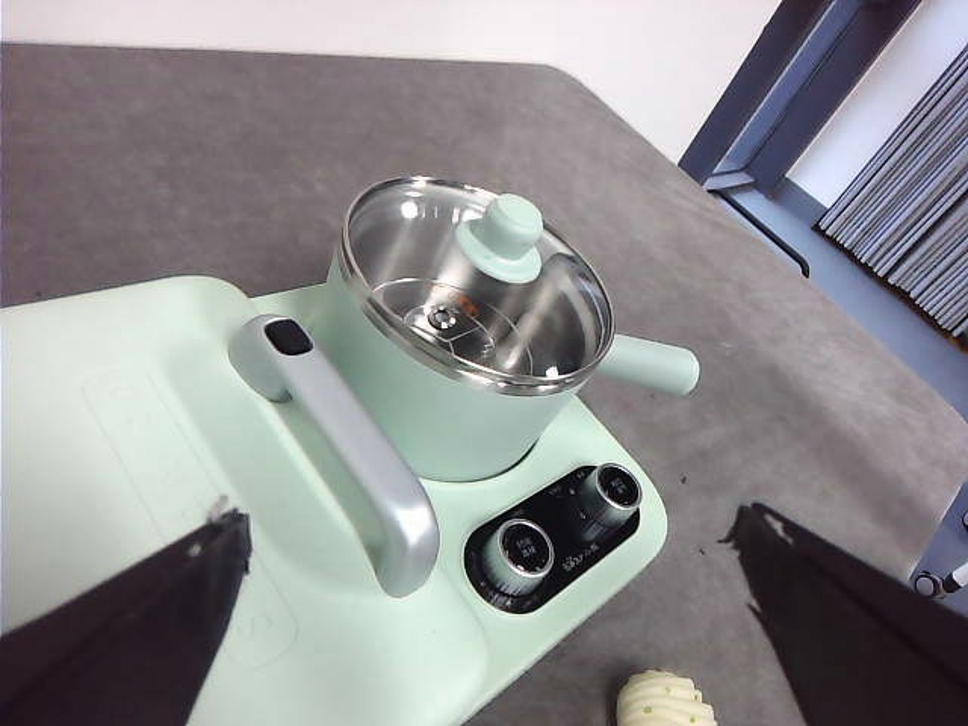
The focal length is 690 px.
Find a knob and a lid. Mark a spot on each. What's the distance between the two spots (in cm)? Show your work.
Knob: at (519, 552), depth ≈ 34.9 cm
Lid: at (456, 268), depth ≈ 36.5 cm
Difference across the image ≈ 15.1 cm
Depth difference = 36.5 - 34.9 = 1.6 cm
Total distance = sqrt(difference across the image^2 + depth difference^2) = sqrt(15.1^2 + 1.6^2) = 15.2 cm
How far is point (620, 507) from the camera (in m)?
0.40
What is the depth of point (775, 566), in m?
0.11
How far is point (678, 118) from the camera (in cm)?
143.1
